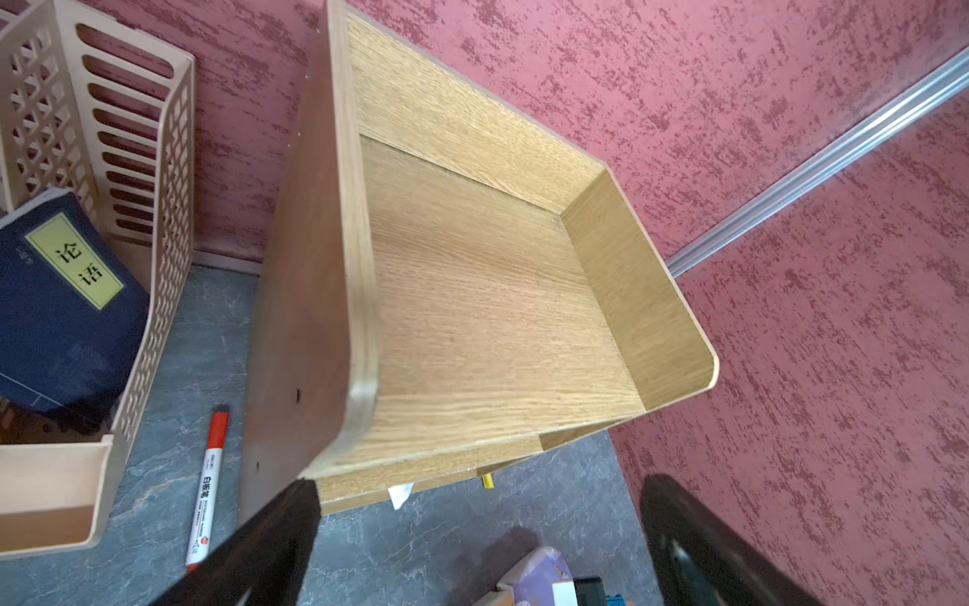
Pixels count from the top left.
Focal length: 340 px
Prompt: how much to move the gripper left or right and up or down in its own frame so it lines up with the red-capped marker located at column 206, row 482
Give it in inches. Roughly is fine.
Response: left by 11, down by 9

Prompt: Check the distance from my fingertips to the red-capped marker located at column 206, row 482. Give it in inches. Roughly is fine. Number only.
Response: 16

